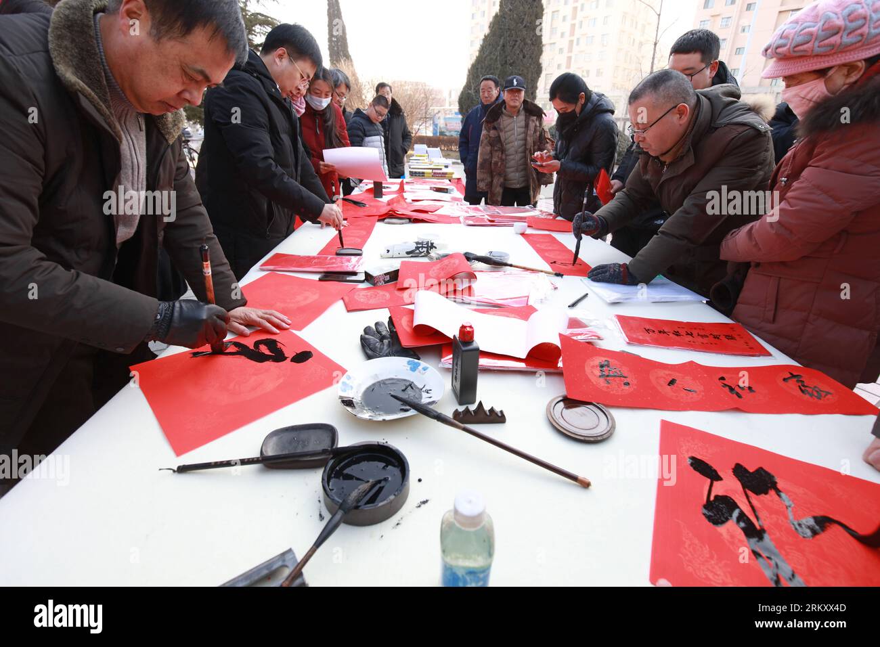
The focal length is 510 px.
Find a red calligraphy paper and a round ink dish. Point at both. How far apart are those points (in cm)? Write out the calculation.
Red calligraphy paper: at (231, 386), depth ≈ 93.8 cm
Round ink dish: at (386, 382), depth ≈ 92.1 cm
Difference across the image ≈ 28.7 cm
Depth difference = 93.8 − 92.1 = 1.7 cm
Total distance = √(difference across the image² + depth difference²) = √(28.7² + 1.7²) = 28.8 cm
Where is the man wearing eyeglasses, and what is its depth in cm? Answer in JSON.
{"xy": [262, 151], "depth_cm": 163.1}
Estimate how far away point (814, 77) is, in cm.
113.7
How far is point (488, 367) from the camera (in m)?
1.010
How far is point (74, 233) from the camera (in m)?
0.923
